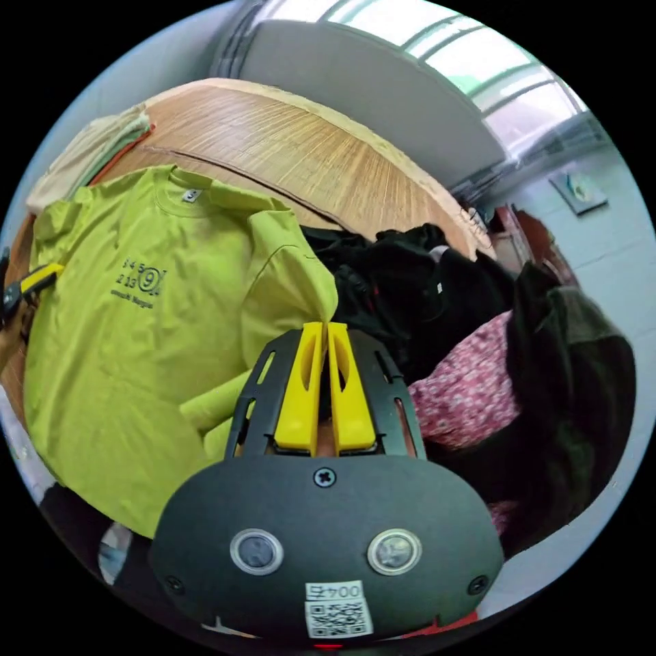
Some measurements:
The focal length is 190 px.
Note to self: check how much farther the spot at column 329, row 256 is from the camera than the spot at column 471, row 380.
Answer: 14.1 centimetres
Compute the norm of the vector from the spot at column 424, row 386 to the spot at column 333, row 249.
Answer: 31.8 centimetres
The spot at column 347, row 441 is how far from the camera?
Answer: 6.0 centimetres
